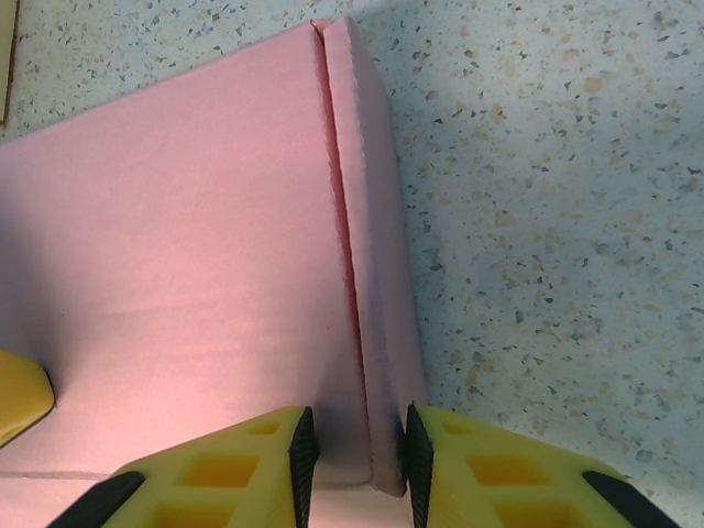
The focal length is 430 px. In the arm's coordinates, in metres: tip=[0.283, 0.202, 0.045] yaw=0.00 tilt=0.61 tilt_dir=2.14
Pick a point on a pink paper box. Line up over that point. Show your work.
Pink paper box: at (204, 259)
Where the gripper would land: (360, 428)
Gap right in the image ≈ -0.037 m
Gap up in the image ≈ 0.038 m
Image right, in the arm's axes = (cos(yaw), sin(yaw)) = (cos(0.00), sin(0.00)) = (1.000, 0.000)
Image up, in the arm's axes = (-sin(yaw), cos(yaw)) = (0.000, 1.000)
Move = gap right × image right + gap up × image up = -0.037 × (1.000, 0.000) + 0.038 × (0.000, 1.000) = (-0.037, 0.038) m
New position = tip + move = (0.283, 0.202) + (-0.037, 0.038) = (0.246, 0.240) m
Distance to move = √((-0.037)² + 0.038²) = 0.053 m
Lined up before the move (within 0.02 m)? 0.053 ≥ 0.02, so no
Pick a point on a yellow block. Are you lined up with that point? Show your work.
Yellow block: at (25, 389)
Where the gripper would land: (360, 428)
Gap right in the image ≈ -0.089 m
Gap up in the image ≈ 0.005 m
Image right, in the arm's axes = (cos(yaw), sin(yaw)) = (cos(0.00), sin(0.00)) = (1.000, 0.000)
Image up, in the arm's axes = (-sin(yaw), cos(yaw)) = (0.000, 1.000)
Move = gap right × image right + gap up × image up = -0.089 × (1.000, 0.000) + 0.005 × (0.000, 1.000) = (-0.089, 0.005) m
New position = tip + move = (0.283, 0.202) + (-0.089, 0.005) = (0.194, 0.207) m
Distance to move = √((-0.089)² + 0.005²) = 0.089 m
Lined up (within 0.02 m)? 0.089 ≥ 0.02, so no
